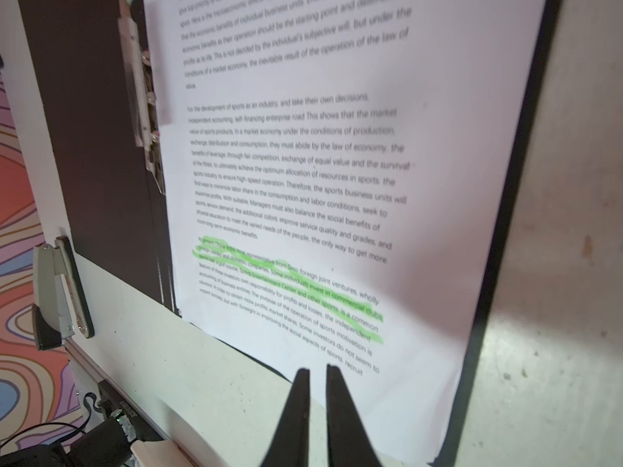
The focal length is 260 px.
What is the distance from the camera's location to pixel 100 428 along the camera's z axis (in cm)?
36.7

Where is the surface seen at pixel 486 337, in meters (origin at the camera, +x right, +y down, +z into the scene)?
(0.071, 0.040, 0.105)

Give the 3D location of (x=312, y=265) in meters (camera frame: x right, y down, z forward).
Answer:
(0.000, 0.017, 0.147)

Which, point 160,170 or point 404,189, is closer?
point 404,189

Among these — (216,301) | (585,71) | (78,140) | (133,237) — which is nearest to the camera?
(585,71)

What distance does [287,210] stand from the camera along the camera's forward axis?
147 mm

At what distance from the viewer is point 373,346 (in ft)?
0.442

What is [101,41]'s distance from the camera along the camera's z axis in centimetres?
22.1

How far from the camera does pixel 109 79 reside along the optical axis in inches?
8.90

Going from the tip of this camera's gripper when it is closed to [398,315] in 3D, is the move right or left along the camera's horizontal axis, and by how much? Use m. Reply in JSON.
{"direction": "right", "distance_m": 0.041}

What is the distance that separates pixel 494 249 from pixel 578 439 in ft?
0.238

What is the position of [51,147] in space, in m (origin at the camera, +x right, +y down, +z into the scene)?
(-0.343, -0.107, 0.351)

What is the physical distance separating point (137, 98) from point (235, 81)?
0.353 ft

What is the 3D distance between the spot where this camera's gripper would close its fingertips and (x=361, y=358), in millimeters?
55

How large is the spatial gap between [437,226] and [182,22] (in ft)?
0.608

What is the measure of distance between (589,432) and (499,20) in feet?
0.452

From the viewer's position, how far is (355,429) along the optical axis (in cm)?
6.5

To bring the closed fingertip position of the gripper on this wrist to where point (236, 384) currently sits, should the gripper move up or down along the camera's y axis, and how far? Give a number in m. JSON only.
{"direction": "down", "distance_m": 0.069}

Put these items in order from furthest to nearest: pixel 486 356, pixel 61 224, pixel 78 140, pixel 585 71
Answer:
pixel 61 224 → pixel 78 140 → pixel 486 356 → pixel 585 71

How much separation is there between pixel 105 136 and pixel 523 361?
1.136ft

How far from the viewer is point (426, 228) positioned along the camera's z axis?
10.9 centimetres

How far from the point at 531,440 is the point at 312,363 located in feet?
0.345

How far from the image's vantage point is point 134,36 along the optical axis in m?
0.193

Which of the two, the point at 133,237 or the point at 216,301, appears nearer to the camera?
the point at 216,301

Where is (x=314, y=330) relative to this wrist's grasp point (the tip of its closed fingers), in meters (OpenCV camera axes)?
(0.001, 0.004, 0.060)

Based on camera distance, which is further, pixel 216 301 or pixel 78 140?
pixel 78 140

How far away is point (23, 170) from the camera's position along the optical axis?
1.596 feet
